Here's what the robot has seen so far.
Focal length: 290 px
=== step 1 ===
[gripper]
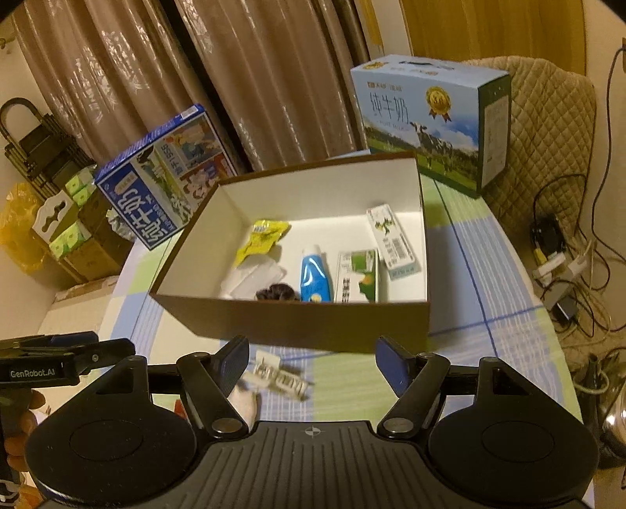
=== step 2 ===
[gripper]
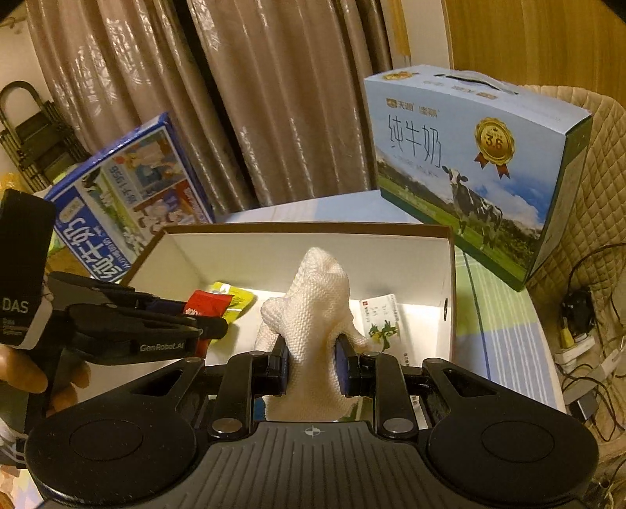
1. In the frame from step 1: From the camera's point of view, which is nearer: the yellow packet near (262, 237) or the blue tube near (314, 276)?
The blue tube
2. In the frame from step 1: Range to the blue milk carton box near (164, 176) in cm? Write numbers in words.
Fifty-four centimetres
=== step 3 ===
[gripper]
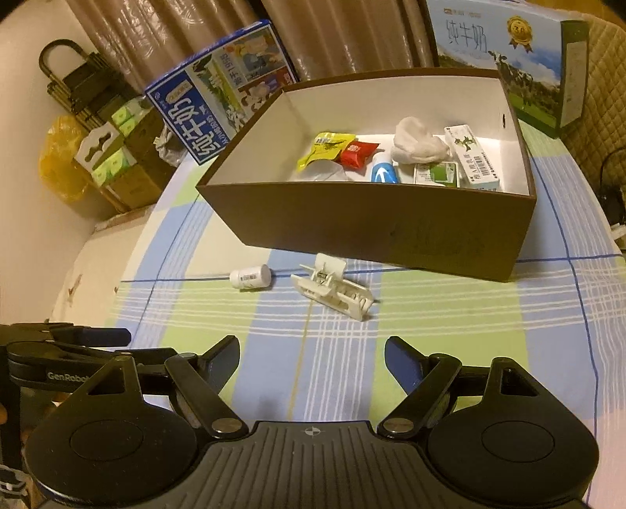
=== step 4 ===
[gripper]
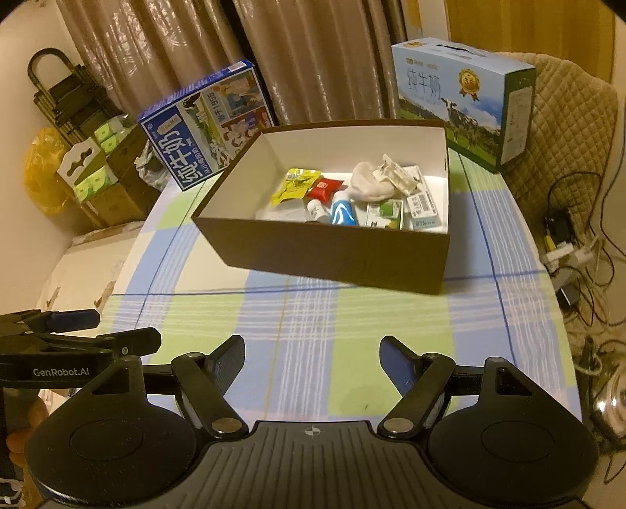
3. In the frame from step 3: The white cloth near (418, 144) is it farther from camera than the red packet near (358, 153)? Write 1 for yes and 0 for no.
0
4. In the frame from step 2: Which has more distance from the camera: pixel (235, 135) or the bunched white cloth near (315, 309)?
Pixel (235, 135)
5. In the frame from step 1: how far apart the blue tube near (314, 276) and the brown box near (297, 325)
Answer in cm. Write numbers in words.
Twelve centimetres
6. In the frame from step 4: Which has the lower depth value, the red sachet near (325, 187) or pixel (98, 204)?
The red sachet near (325, 187)
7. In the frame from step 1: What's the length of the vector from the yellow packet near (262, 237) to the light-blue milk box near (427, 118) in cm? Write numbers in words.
Thirty-five centimetres
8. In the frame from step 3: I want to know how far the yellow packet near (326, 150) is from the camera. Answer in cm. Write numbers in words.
Forty-one centimetres
